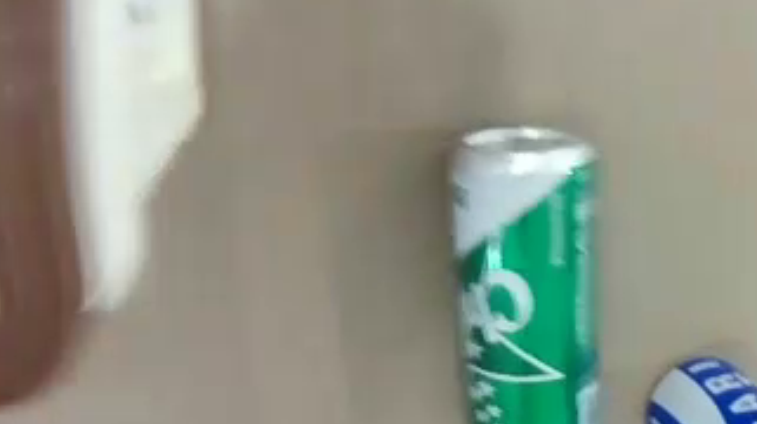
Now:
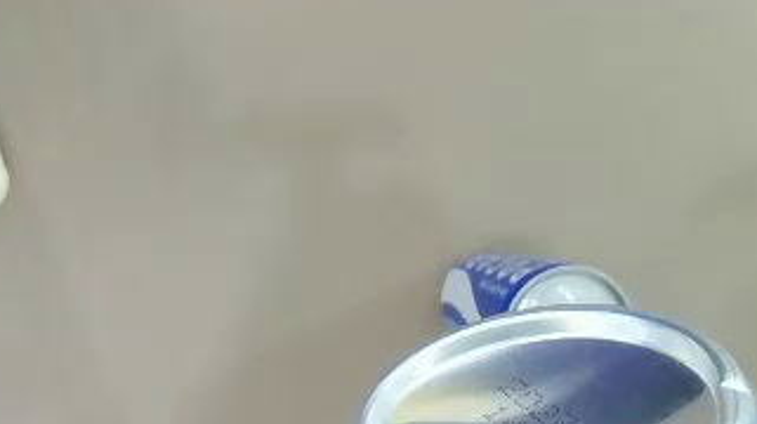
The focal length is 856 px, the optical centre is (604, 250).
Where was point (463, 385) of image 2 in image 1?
moved
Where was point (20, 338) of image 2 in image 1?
[159, 305]
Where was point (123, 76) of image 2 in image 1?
[402, 31]
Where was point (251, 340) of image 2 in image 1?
[446, 386]
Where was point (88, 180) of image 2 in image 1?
[314, 145]
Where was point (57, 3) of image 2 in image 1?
out of view
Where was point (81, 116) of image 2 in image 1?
[330, 61]
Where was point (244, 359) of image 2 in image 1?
[430, 403]
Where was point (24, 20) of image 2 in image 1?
out of view
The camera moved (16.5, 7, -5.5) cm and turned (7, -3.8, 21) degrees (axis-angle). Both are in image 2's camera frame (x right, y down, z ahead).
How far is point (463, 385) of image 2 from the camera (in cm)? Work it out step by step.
Same point in image 1: it moved, so can't triangulate
Depth ~ 11.0 cm
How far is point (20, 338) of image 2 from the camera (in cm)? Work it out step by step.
Same point in image 1: (159, 305)
Lens distortion: too large to triangulate
Depth ~ 35.5 cm
